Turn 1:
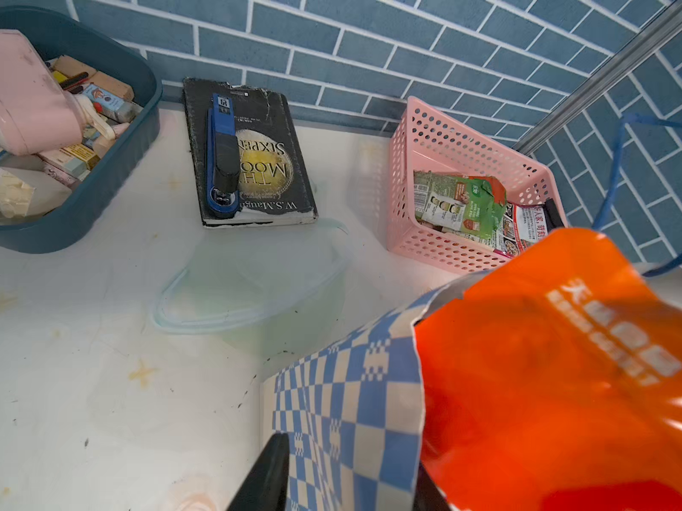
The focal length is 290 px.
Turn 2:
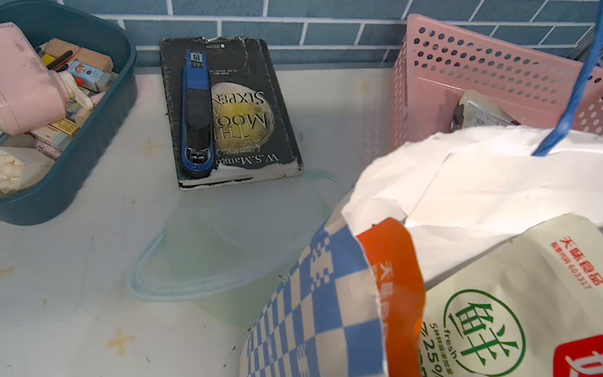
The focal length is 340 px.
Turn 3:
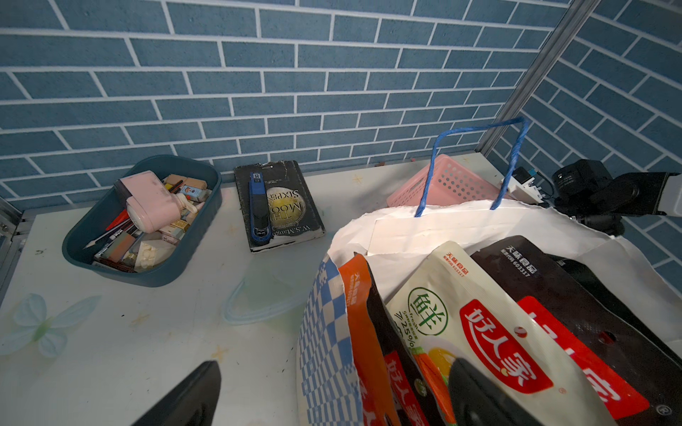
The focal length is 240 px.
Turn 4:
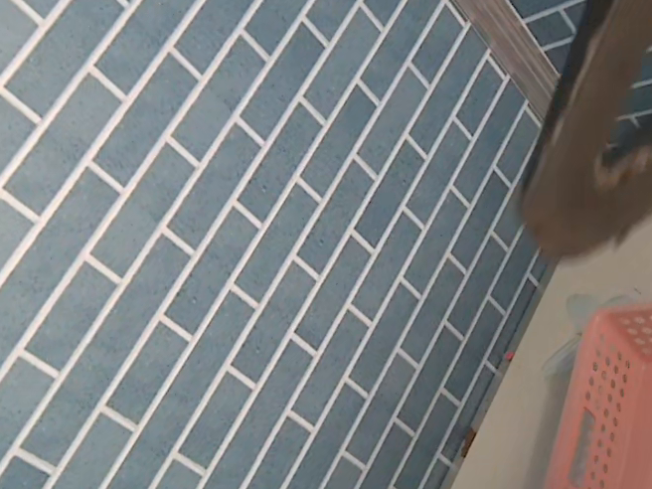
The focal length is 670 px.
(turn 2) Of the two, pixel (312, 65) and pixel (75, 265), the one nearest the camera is pixel (75, 265).
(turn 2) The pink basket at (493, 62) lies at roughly 550mm from the camera.
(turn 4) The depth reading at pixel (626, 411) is 619mm.
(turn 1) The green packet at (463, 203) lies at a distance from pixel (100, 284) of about 501mm.
